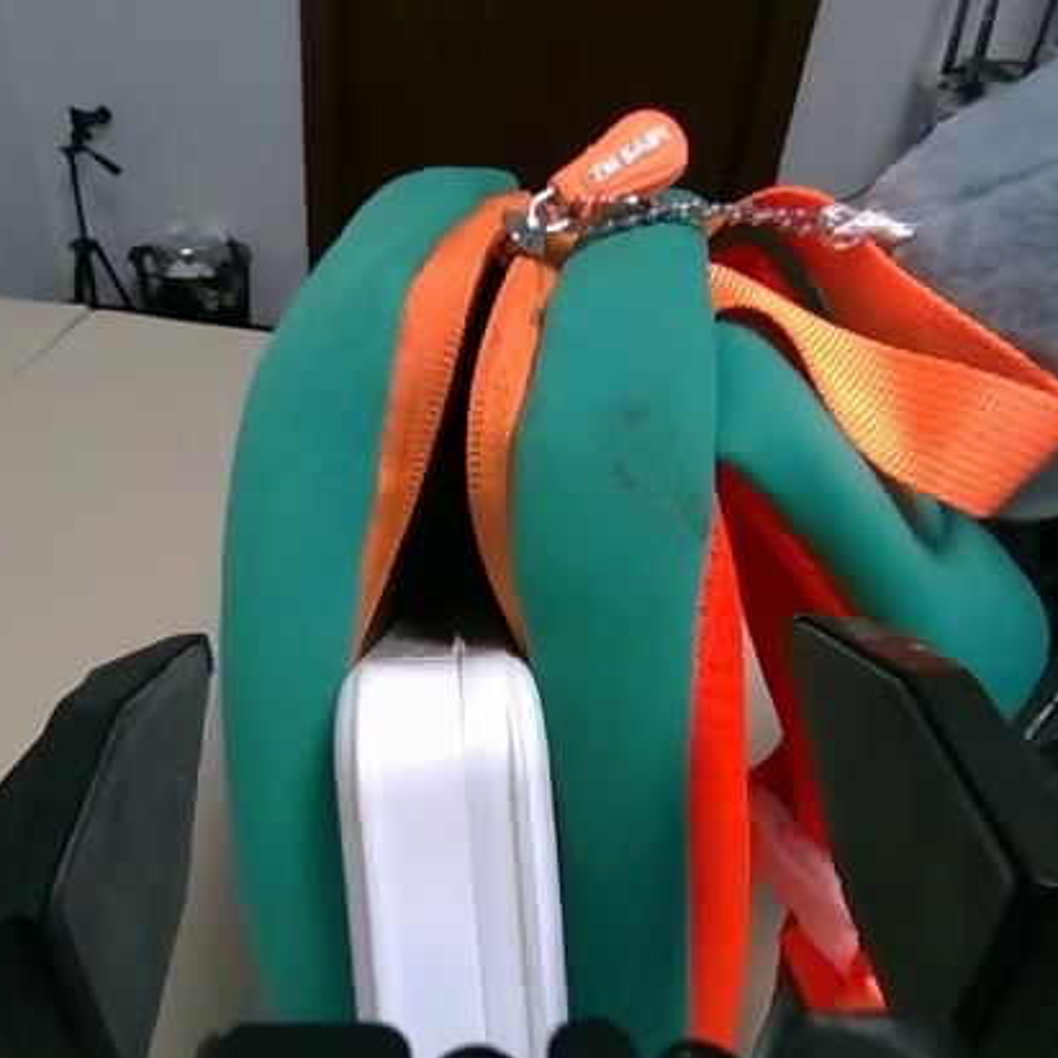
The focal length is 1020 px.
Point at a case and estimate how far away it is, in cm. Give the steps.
Pixel: (450, 848)
Edges: (345, 866), (555, 848)
Size in pixels = √((555 - 345)² + (866 - 848)²) = 211 px
Actual size ≈ 2.9 cm
Depth = focal length · actual size / size in pixels = 1020 · 2.9 / 211 = 14.0 cm
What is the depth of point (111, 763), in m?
0.09
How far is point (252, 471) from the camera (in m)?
0.15
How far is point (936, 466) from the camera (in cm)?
15.2
